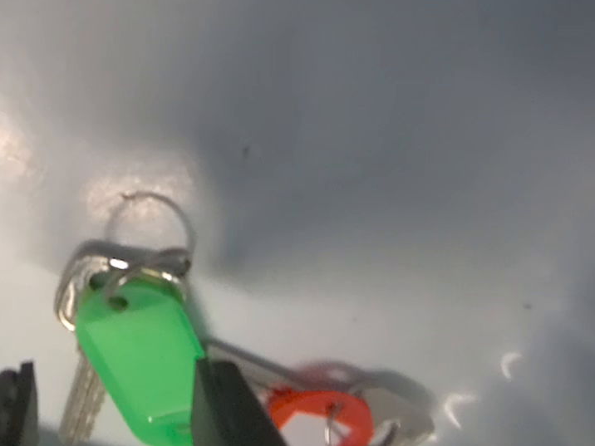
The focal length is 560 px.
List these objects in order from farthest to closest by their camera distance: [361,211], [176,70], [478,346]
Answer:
[478,346], [361,211], [176,70]

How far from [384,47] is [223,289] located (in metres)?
0.051

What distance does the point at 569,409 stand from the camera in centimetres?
13.9

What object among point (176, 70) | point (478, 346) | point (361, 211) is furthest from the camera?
point (478, 346)

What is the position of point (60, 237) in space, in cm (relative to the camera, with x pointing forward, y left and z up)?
(9.9, 4.3, -0.4)

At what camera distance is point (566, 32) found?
100mm

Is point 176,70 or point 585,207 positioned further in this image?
point 585,207

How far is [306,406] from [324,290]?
2.6cm

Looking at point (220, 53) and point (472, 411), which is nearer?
point (220, 53)

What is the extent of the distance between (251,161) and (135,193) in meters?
0.021

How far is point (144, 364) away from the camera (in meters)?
0.109

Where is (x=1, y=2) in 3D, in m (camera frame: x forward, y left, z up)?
(0.073, 0.044, 0.031)

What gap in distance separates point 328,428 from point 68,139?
0.083 metres

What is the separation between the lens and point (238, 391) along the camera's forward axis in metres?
0.097

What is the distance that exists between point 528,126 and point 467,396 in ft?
0.191

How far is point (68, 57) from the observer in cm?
8.1

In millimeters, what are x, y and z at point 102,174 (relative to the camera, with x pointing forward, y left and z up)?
(94, 33, 7)

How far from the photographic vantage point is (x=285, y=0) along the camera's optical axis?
0.283 ft

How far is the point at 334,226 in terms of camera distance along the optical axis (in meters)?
0.112

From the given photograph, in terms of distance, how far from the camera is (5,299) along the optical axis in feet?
0.340

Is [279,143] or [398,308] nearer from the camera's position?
[279,143]

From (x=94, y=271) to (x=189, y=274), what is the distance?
1.8cm

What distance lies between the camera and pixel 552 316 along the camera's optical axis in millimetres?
134
